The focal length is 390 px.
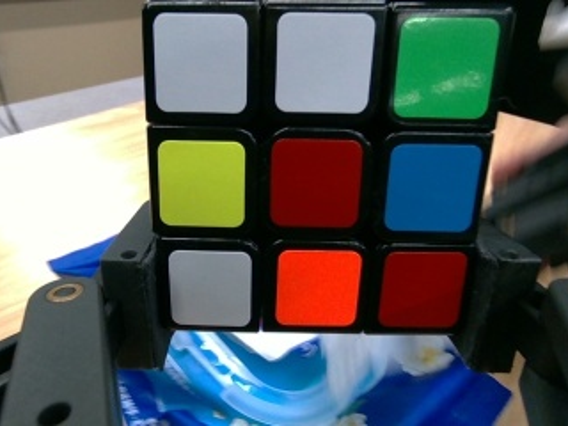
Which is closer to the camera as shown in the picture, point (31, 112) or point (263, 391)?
point (263, 391)

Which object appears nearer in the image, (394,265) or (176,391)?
(394,265)

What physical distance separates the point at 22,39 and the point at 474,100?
154.4 cm

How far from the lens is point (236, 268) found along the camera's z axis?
78 mm

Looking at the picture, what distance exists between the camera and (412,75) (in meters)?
0.068

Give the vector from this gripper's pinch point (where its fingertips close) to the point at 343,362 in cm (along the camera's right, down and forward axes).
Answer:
(2.4, 6.1, 6.1)

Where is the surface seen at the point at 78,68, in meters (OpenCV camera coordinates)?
(-0.759, -0.536, 1.364)

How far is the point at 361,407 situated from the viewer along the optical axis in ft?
0.521

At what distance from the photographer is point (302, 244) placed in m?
0.077

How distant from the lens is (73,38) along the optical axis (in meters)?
1.309

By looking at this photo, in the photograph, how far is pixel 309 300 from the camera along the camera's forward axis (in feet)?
0.261

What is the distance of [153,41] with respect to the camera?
0.065 m

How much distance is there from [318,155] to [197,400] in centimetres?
14.0

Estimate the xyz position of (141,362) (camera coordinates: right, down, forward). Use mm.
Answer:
(-29, 30, 75)

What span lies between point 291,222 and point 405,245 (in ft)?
0.075

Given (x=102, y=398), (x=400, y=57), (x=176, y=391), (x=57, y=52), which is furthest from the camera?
(x=57, y=52)

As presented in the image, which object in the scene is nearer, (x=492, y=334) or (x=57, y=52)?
(x=492, y=334)

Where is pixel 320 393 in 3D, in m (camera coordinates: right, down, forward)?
(0.015, 0.078, 0.166)

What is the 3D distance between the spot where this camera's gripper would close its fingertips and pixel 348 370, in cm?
9.0

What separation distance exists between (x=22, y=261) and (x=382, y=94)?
260 millimetres

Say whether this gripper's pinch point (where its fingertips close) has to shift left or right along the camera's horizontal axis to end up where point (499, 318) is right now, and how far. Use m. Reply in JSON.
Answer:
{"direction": "right", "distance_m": 0.039}

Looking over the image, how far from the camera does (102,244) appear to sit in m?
0.239

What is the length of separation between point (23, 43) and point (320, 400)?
1506 millimetres

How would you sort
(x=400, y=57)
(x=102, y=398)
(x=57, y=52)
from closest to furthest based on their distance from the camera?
(x=102, y=398)
(x=400, y=57)
(x=57, y=52)

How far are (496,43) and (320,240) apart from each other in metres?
0.046

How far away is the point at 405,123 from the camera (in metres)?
0.071

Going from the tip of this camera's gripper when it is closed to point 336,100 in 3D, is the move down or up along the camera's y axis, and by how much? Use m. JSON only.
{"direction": "up", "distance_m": 0.026}
